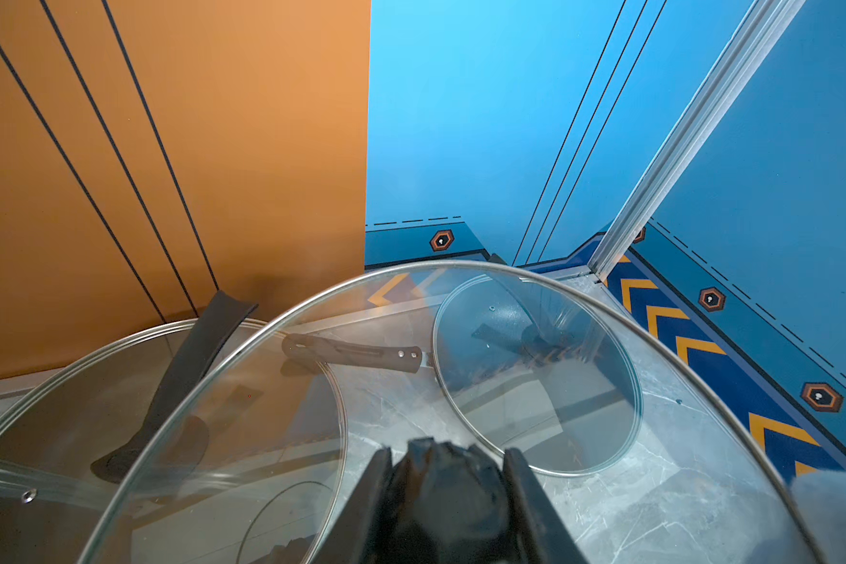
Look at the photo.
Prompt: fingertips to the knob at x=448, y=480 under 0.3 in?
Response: no

